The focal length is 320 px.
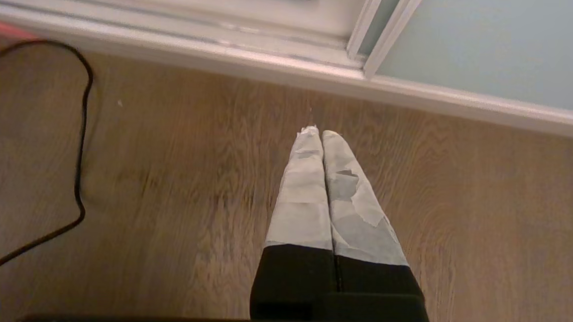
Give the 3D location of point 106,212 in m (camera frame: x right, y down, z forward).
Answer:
(-0.357, 0.102, 0.639)

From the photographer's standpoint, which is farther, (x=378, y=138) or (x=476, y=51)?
(x=378, y=138)

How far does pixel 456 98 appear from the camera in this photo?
0.68 meters

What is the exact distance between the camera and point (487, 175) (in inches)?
28.35

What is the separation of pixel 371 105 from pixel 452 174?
240mm

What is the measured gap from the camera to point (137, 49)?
0.69 metres

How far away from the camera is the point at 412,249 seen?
66.0cm

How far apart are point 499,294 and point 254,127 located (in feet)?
2.04

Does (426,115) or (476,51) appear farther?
(426,115)

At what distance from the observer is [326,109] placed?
2.357ft

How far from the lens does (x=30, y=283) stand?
60.2 centimetres

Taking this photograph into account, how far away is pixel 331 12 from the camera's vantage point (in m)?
0.69

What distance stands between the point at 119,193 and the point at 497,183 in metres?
0.82

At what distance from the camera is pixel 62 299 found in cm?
59.8

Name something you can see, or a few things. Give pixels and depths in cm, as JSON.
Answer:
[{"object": "floor track", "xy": [218, 30], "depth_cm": 66.7}]

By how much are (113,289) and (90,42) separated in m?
0.52

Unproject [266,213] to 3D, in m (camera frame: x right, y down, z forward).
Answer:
(-0.041, 0.107, 0.656)
